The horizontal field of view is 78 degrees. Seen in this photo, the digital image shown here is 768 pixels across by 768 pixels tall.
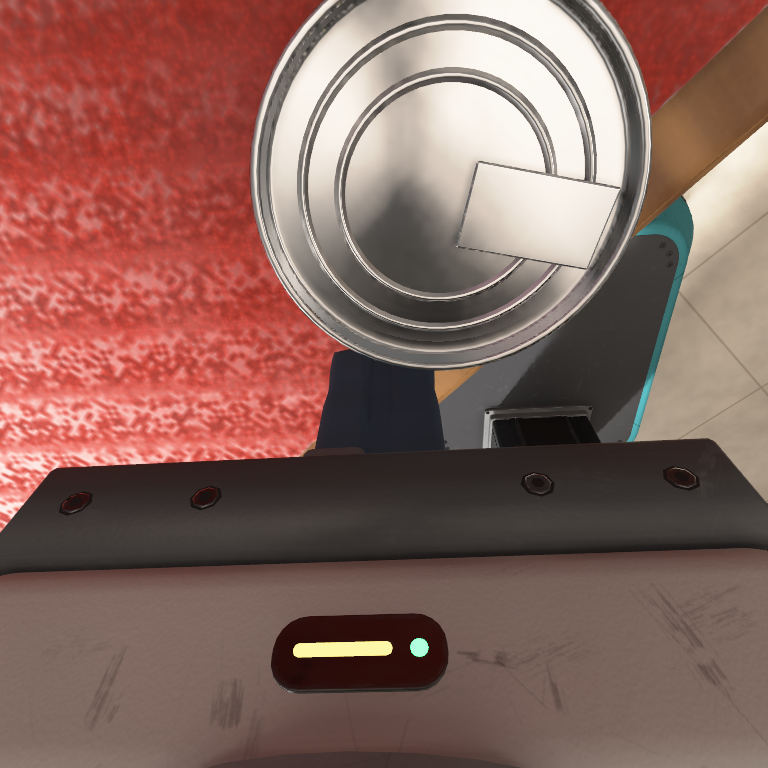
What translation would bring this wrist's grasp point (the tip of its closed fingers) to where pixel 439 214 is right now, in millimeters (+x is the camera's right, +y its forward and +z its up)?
(9, -82, 11)

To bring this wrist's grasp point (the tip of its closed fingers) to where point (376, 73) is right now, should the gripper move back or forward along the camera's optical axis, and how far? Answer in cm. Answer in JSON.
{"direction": "back", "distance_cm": 9.3}

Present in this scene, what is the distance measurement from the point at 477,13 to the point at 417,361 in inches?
2.17

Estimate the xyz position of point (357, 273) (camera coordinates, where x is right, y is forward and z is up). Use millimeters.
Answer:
(-5, 87, 20)

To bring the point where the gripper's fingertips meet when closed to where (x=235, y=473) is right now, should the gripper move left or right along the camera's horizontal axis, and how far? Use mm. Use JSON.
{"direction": "left", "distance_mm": 25}

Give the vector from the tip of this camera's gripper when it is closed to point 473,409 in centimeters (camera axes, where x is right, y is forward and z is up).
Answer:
(15.5, 66.0, -6.2)

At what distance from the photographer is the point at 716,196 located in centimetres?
87.9

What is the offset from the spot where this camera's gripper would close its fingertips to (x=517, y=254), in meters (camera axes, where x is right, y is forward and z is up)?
(0.023, -0.080, 0.004)

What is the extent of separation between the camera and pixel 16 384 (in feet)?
0.760

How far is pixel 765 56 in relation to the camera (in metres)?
0.160

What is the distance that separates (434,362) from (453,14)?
2.15 inches

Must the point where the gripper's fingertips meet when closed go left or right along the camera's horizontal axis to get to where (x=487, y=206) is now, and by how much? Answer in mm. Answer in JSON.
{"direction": "right", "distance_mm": 17}

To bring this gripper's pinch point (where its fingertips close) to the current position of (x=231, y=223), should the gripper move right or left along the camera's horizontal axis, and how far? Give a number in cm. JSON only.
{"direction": "left", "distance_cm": 6.1}

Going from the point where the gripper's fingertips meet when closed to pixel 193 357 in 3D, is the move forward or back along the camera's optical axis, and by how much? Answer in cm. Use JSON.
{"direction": "forward", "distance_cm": 5.9}

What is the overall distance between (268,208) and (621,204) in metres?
0.059

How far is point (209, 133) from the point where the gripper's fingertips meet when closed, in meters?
0.095

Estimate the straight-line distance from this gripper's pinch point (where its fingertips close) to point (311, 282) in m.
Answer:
0.076

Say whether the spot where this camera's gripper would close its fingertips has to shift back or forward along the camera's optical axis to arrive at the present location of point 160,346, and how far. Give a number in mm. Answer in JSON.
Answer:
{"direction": "forward", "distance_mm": 56}

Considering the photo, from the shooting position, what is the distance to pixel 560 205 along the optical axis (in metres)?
0.078

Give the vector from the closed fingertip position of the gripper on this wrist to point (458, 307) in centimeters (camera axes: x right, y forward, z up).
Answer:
(1.4, -7.2, -0.4)
